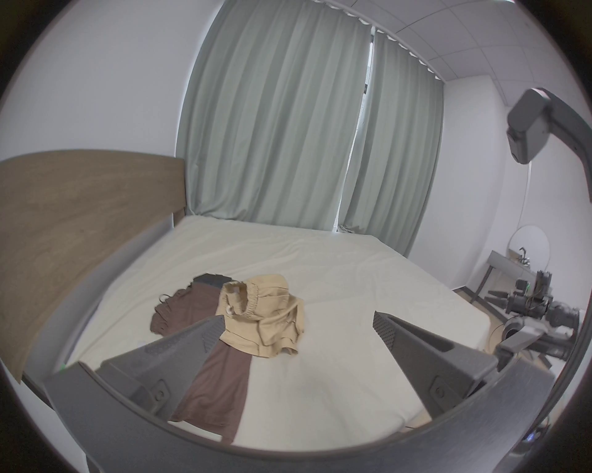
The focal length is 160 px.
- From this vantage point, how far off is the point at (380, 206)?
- ~67.2in
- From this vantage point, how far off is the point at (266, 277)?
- ~19.3in
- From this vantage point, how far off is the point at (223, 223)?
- ~47.3in
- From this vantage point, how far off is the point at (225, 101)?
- ~37.3in
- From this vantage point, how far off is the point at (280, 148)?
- ~47.6in
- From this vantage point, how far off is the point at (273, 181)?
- ~52.0in
